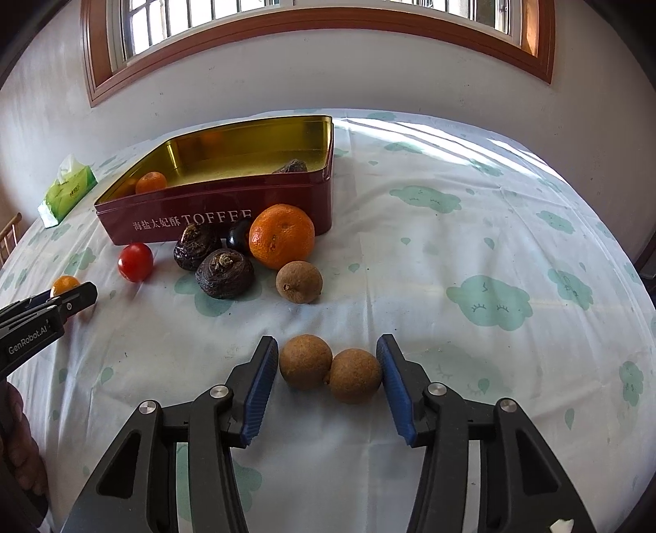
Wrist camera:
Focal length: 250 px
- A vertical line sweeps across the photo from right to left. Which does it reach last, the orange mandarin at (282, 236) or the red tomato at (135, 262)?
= the red tomato
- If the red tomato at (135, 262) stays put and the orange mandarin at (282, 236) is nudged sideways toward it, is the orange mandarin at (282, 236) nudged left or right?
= left
